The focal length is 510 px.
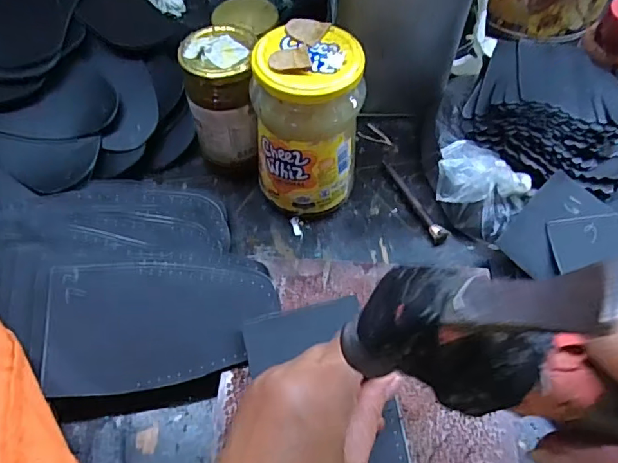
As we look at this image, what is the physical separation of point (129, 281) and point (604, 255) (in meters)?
0.333

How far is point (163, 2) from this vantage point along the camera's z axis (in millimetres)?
563

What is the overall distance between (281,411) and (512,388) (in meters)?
0.113

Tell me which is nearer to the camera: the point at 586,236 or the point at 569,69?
the point at 586,236

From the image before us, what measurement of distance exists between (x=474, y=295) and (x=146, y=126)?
0.363 metres

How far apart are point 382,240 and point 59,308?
0.239 m

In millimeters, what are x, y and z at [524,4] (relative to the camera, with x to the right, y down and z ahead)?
(222, -234, 522)

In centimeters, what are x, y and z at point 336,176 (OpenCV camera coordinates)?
(2.1, -4.2, 38.5)

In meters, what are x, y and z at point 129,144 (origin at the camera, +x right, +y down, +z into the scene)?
(-0.154, -0.075, 0.438)

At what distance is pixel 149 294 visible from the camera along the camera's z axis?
341 mm

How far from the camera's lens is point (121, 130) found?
0.441 meters

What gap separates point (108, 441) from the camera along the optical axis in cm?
32.4

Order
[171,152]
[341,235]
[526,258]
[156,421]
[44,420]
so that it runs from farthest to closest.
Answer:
[171,152]
[341,235]
[526,258]
[156,421]
[44,420]

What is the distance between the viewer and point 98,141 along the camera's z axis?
0.436 m

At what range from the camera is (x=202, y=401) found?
33.6cm

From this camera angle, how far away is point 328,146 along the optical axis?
356 millimetres

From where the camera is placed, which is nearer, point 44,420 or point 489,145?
point 44,420

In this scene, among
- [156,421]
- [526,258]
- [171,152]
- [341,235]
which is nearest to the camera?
[156,421]

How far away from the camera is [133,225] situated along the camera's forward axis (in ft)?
1.256

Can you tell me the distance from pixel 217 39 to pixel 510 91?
0.735ft

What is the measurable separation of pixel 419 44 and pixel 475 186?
0.135 metres

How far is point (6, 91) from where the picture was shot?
17.19 inches
